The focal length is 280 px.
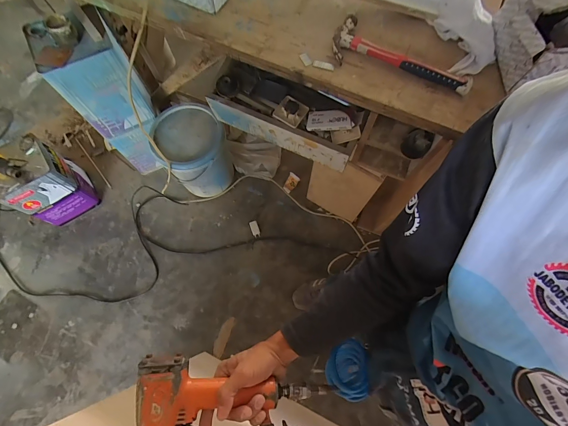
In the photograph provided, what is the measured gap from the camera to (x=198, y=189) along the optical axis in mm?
1362

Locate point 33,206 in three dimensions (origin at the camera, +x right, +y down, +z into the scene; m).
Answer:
(-1.038, -0.026, 1.180)

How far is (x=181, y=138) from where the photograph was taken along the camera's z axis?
1183mm

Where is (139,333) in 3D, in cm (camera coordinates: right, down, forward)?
(-61.2, 51.3, 120.8)

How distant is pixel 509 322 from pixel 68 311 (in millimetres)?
1543

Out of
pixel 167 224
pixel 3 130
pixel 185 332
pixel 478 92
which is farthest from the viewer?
pixel 3 130

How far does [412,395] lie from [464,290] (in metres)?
0.216

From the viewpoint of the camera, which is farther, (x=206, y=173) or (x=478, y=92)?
(x=206, y=173)

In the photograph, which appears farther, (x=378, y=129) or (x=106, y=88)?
(x=106, y=88)

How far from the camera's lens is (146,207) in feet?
4.695

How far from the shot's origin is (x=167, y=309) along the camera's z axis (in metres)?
1.250

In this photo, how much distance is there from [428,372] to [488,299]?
0.488ft

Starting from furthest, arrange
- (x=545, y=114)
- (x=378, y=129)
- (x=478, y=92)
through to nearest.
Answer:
(x=378, y=129), (x=478, y=92), (x=545, y=114)

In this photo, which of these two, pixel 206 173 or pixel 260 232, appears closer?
pixel 206 173

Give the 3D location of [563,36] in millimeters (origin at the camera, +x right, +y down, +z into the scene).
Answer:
(563, -356, 573)

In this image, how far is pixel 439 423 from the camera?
0.375 metres

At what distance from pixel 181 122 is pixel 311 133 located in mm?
652

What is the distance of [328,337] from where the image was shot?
443 millimetres

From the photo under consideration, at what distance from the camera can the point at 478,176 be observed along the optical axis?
23.4 cm

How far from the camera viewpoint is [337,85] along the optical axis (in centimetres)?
64.8

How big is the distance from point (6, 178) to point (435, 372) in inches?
58.79

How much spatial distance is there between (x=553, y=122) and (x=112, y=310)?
1479 mm

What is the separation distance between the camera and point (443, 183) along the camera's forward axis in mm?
282
